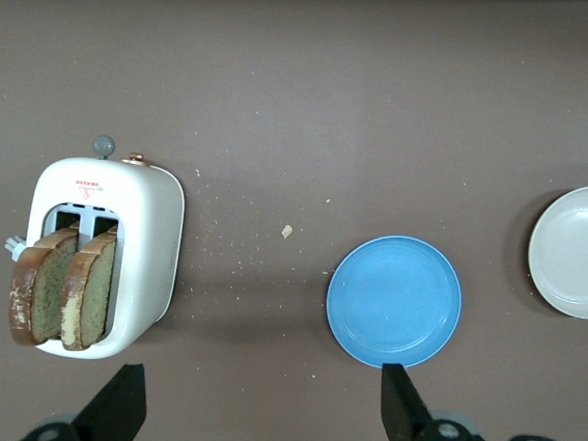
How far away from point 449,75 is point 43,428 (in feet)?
2.050

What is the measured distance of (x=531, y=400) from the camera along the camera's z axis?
0.626 metres

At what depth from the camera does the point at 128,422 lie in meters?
0.134

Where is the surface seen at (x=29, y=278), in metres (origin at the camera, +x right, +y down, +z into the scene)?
(-0.241, 0.053, 0.360)

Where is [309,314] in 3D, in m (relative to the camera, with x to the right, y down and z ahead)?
(0.023, 0.142, 0.605)

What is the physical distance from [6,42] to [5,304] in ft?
1.246

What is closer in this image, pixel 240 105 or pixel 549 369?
pixel 240 105

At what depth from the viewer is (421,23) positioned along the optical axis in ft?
1.902

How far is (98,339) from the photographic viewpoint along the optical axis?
0.437 meters

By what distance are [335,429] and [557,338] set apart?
1.215 ft

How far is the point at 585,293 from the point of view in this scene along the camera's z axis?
606mm

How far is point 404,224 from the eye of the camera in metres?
0.601

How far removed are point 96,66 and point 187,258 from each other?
304 millimetres

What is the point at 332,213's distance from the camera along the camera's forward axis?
1.954ft

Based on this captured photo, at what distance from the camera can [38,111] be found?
1.869ft

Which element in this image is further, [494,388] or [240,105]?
[494,388]

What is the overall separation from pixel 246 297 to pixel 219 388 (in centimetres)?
14.7

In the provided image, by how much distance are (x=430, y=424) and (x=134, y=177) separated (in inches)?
15.79

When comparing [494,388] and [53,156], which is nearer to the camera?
[53,156]

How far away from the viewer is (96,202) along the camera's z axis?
42.4 centimetres

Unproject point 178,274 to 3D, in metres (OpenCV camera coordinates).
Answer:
(-0.171, 0.080, 0.593)
